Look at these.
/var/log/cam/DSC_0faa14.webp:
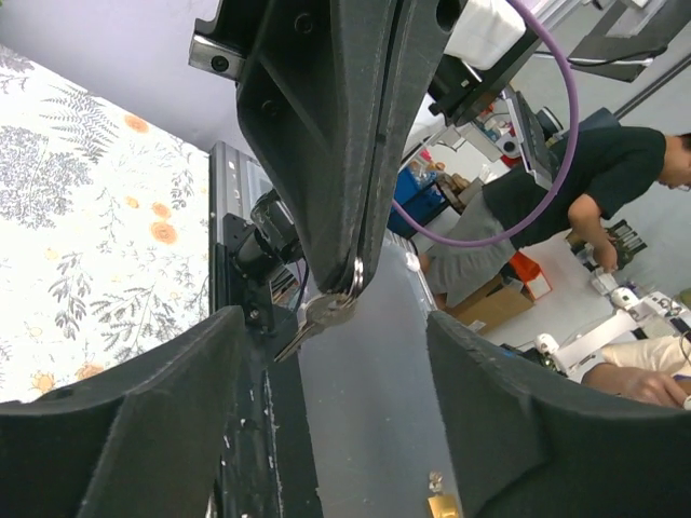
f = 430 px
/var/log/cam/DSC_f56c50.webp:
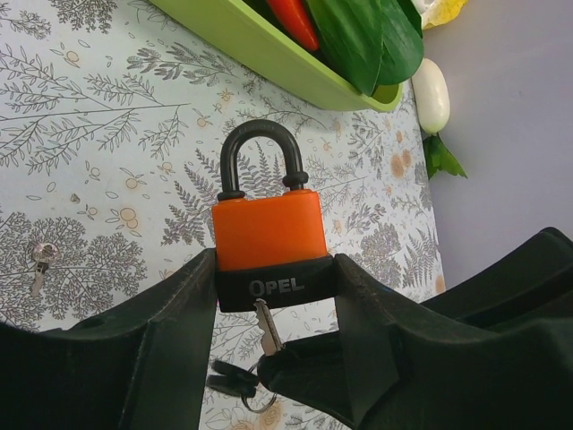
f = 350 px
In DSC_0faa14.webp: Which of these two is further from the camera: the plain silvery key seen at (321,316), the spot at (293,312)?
The spot at (293,312)
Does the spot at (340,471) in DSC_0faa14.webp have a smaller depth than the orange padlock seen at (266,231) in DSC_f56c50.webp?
No
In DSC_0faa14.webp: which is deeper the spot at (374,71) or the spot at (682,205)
The spot at (682,205)
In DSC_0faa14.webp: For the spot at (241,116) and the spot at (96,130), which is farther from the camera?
The spot at (96,130)
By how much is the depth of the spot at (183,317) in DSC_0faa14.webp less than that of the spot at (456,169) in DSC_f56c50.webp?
5.0 inches
